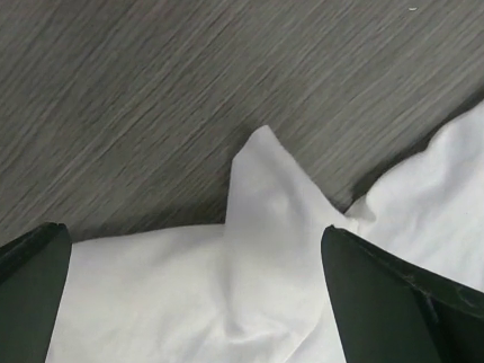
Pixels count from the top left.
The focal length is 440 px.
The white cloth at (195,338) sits 0.11 m from the gripper's fingertips.
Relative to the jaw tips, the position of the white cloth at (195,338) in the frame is lower.
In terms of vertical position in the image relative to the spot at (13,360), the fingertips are further up.
